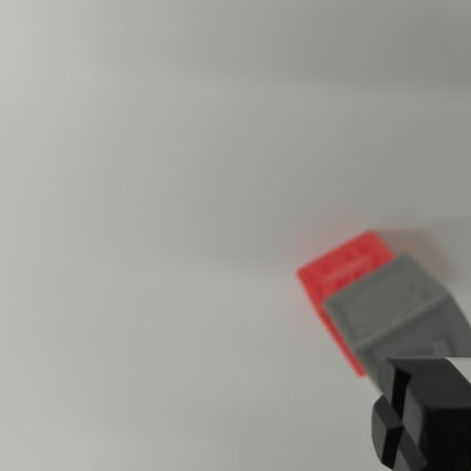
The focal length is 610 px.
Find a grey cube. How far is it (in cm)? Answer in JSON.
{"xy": [395, 312], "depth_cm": 30.8}
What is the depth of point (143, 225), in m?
0.40
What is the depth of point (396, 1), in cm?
34.9
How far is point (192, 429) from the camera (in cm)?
45.1
